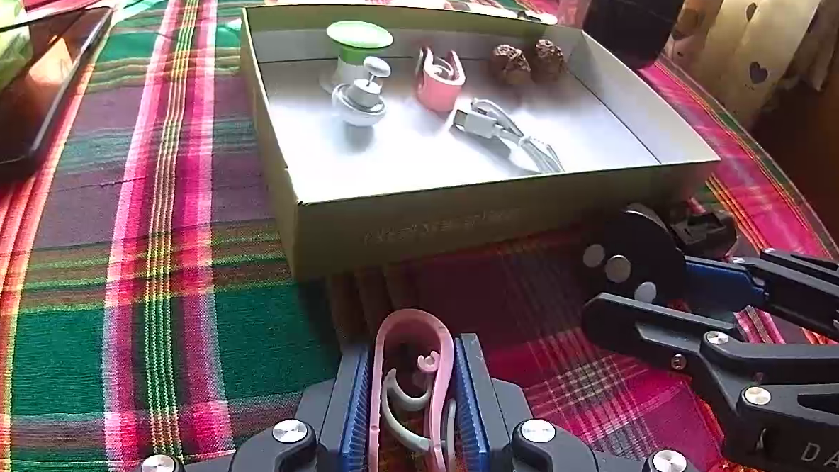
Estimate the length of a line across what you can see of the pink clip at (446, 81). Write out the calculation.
True size ~ 2.5 cm
Edges: (416, 77), (464, 84)
Size in pixels = sqrt((464 - 416)**2 + (84 - 77)**2) = 49 px
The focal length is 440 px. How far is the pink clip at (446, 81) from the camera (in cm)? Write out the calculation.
Distance = focal length * true size / size in pixels = 440 * 2.5 / 49 = 22.4 cm
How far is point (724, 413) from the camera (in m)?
0.082
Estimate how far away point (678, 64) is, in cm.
47.5
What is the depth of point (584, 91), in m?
0.289
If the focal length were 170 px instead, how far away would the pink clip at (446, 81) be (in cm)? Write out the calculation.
Distance = focal length * true size / size in pixels = 170 * 2.5 / 49 = 8.7 cm
